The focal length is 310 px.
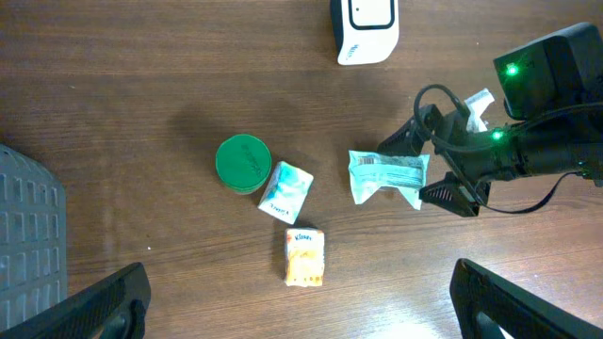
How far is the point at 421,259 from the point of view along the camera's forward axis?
0.476 m

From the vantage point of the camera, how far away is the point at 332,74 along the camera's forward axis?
0.495 m

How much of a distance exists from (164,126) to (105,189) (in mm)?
114

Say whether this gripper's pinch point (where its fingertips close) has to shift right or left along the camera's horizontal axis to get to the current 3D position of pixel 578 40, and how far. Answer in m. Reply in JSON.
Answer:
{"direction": "right", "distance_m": 0.215}

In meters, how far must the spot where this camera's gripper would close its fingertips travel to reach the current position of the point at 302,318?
0.375

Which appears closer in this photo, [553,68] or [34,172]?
[553,68]

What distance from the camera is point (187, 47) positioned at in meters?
0.455

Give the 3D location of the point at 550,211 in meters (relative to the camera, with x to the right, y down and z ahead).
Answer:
(0.441, 0.073, 0.539)

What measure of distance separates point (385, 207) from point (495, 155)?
194mm

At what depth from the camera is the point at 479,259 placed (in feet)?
1.626

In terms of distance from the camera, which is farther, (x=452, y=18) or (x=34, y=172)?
(x=452, y=18)

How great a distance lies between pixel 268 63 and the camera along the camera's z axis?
477mm

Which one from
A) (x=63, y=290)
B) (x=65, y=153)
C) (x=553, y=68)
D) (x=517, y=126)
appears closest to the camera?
(x=553, y=68)

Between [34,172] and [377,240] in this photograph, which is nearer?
[34,172]

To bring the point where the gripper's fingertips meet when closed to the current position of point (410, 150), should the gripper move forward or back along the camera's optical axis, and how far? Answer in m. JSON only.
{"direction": "forward", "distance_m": 0.258}

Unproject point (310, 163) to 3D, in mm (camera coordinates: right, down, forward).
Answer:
(11, -11, 465)

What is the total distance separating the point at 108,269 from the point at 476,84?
0.651m

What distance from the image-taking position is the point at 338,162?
0.474 meters

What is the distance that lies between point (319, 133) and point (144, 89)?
0.262 metres

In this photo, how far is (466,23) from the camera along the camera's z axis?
56.8 cm

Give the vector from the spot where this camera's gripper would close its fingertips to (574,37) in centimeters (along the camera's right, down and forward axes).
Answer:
(21.2, -13.7, 14.1)

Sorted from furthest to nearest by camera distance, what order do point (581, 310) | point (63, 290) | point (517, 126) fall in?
1. point (581, 310)
2. point (63, 290)
3. point (517, 126)

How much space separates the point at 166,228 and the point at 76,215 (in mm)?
112

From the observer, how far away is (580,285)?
0.526 m

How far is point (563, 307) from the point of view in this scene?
51.4 cm

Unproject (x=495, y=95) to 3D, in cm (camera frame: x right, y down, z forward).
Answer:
(35.1, -13.7, 55.5)

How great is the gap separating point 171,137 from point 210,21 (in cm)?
19.2
